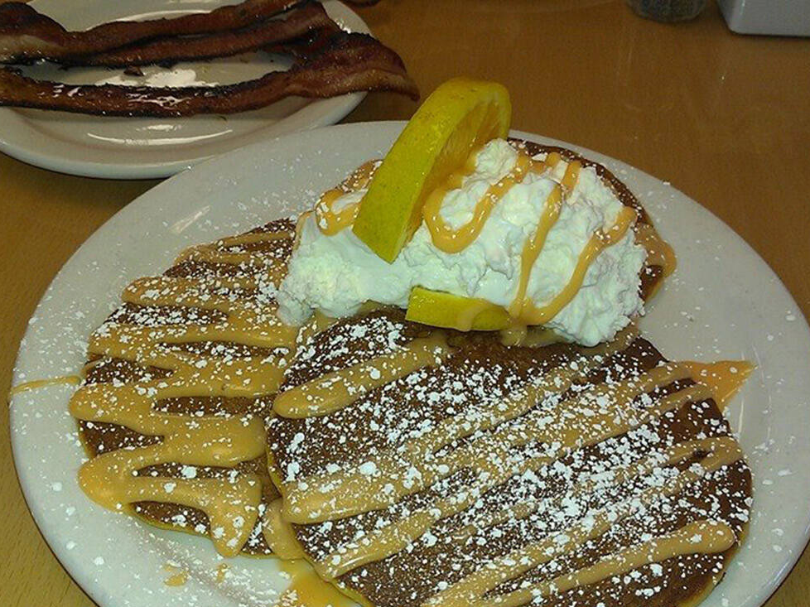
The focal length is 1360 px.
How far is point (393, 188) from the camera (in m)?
0.363
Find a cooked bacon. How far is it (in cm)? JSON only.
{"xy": [223, 99], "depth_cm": 51.0}
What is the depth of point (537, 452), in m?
0.369
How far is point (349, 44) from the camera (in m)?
0.520
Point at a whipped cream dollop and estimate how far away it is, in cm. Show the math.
Location: (483, 258)
Endpoints: (289, 267), (641, 247)
Size in pixels = sqrt((641 - 289)**2 + (267 - 247)**2) = 353 px
Actual size ~ 10.0 cm
Depth = focal length * actual size / size in pixels = 1360 * 10.0 / 353 = 38.5 cm
